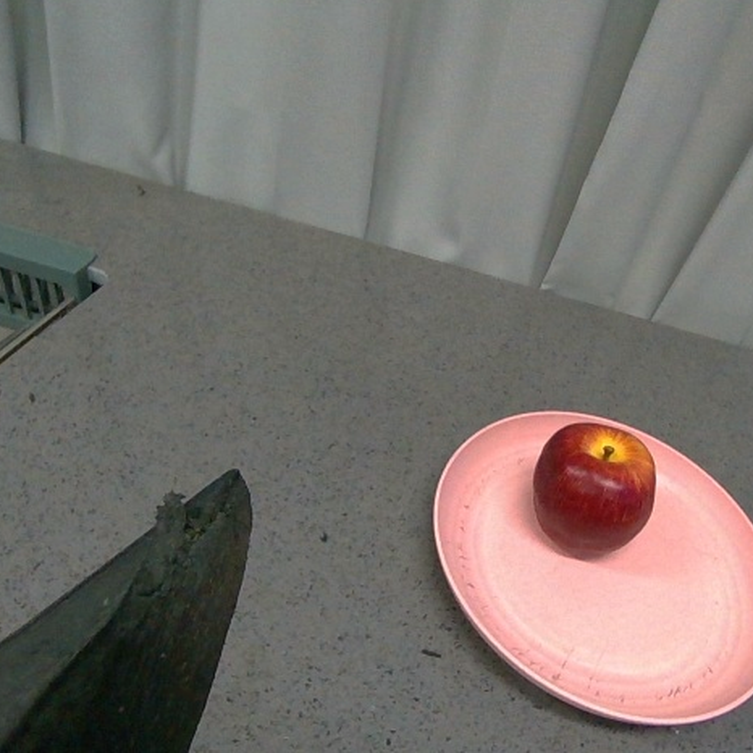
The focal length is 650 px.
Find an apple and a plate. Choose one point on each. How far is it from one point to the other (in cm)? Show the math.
Apple: at (595, 487), depth: about 37.6 cm
Plate: at (648, 626), depth: about 38.8 cm
Offset across the image: about 9.3 cm
Depth offset = 38.8 - 37.6 = 1.2 cm
Distance = sqrt(offset across the image^2 + depth offset^2) = sqrt(9.3^2 + 1.2^2) = 9.4 cm
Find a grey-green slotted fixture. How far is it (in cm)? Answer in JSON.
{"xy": [2, 293], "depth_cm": 58.5}
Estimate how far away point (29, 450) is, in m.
0.40
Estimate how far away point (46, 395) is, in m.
0.44
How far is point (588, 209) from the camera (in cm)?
63.1
